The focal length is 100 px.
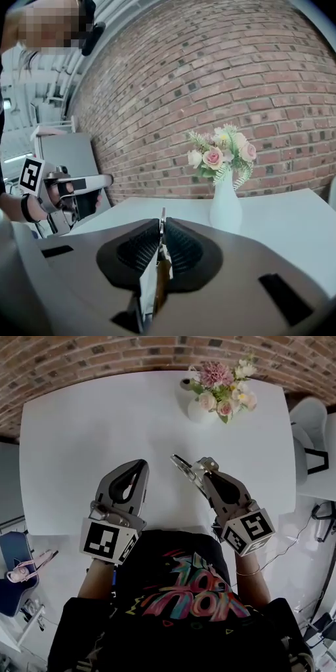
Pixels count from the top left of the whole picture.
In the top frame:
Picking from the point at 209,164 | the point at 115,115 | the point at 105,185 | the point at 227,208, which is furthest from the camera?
the point at 115,115

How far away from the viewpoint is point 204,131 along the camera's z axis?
460mm

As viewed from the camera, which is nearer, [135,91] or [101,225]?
[101,225]

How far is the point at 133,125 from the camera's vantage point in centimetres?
65.5

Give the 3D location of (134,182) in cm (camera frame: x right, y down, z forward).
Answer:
(-27.6, 12.4, 79.5)

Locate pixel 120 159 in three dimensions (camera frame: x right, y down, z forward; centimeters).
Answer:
(-41.8, -7.3, 81.6)

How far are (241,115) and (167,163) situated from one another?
45.9 cm

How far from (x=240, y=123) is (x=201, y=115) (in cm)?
18.2

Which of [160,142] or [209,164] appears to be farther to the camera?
[160,142]

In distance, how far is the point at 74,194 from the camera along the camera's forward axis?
13.3 centimetres

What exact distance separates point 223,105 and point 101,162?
48.16 inches

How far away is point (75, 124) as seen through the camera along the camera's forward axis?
1275mm

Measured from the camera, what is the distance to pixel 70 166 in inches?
28.51

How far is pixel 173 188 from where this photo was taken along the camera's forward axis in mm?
629

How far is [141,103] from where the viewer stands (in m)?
0.579

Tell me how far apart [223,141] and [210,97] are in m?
0.362

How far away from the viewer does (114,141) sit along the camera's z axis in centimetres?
79.6
